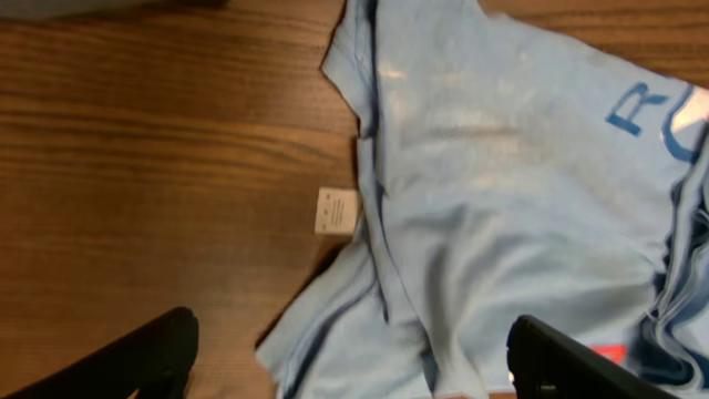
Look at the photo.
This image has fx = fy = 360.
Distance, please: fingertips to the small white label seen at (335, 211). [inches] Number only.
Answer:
4.3
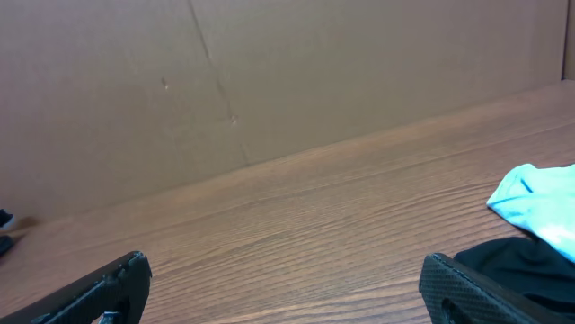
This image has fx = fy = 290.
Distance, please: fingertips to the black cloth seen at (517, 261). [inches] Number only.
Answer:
10.9
